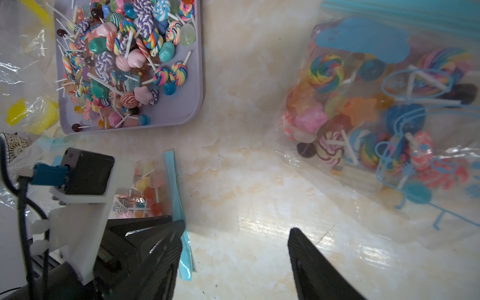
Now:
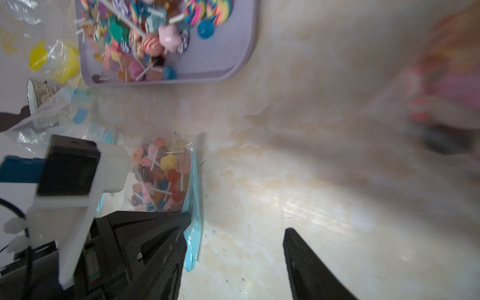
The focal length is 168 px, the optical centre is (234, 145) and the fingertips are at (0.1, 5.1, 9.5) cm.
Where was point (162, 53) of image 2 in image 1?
[137, 105]
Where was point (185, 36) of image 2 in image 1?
[155, 93]
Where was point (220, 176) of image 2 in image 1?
[190, 197]
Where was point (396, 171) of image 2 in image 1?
[294, 172]
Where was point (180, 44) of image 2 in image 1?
[151, 99]
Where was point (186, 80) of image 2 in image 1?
[158, 125]
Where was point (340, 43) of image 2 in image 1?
[254, 97]
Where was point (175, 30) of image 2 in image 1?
[147, 90]
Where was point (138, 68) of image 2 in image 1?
[116, 118]
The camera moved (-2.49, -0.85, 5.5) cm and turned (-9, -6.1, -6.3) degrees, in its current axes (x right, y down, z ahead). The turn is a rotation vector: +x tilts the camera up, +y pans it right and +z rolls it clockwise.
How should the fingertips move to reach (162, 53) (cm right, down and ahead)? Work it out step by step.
Match in image 1: (137, 105)
Lens distortion: small, but non-square pixels can throw off triangulation
Depth ≈ 19.7 cm
Right of the camera ≈ -8.5 cm
Down from the camera ≈ -10.1 cm
Offset = (right, down, depth) - fingertips = (-8.5, -10.1, 19.7) - (0.1, 5.1, 9.5) = (-8.6, -15.2, 10.2) cm
Between the fingers? no
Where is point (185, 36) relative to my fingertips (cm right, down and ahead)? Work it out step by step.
Match in image 1: (155, 93)
Lens distortion: small, but non-square pixels can throw off triangulation
Depth ≈ 17.8 cm
Right of the camera ≈ -5.2 cm
Down from the camera ≈ -10.7 cm
Offset = (right, down, depth) - fingertips = (-5.2, -10.7, 17.8) - (0.1, 5.1, 9.5) = (-5.3, -15.8, 8.3) cm
Between the fingers? no
